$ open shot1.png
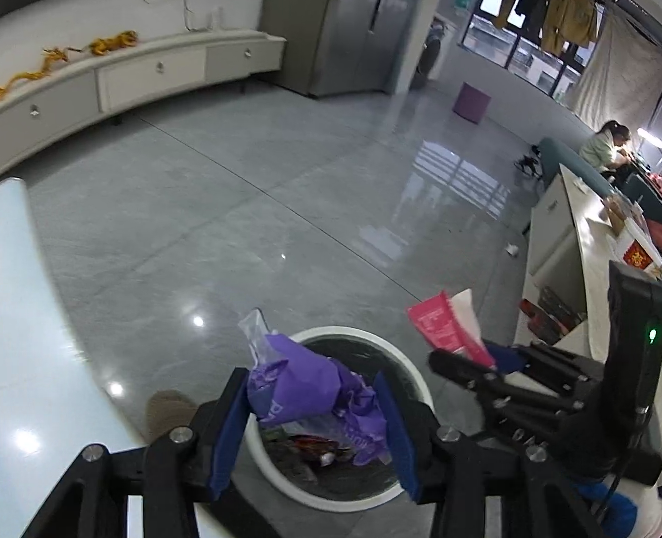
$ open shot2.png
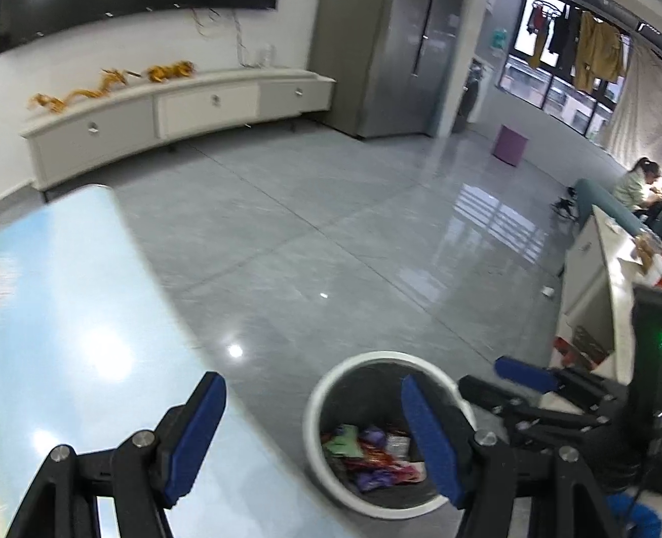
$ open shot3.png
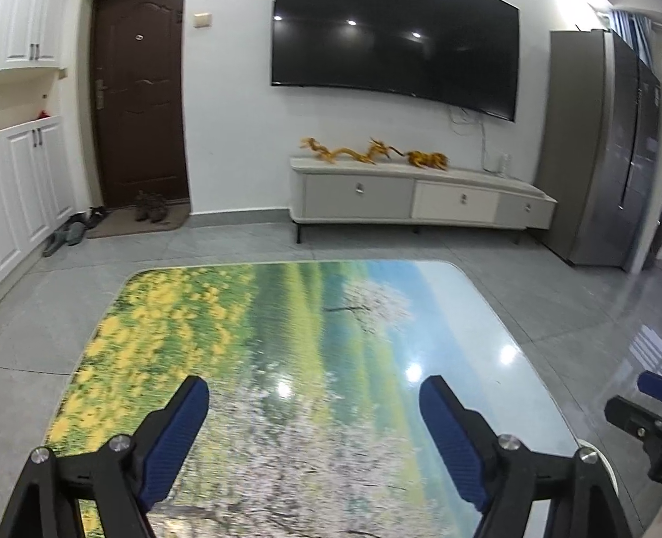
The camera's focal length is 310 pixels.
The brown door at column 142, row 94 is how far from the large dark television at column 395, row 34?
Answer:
71.2 inches
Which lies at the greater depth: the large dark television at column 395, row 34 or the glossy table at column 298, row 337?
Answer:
the large dark television
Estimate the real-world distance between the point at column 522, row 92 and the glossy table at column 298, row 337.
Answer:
91.5 inches
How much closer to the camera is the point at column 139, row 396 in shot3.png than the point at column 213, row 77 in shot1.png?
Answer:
45.3 inches
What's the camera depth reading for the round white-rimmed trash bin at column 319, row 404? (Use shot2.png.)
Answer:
15.0 inches
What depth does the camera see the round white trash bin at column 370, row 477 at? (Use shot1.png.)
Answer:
14.1 inches
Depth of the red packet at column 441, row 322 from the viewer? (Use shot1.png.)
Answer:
8.1 inches
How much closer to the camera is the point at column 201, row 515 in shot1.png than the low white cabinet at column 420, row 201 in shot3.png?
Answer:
60.6 inches
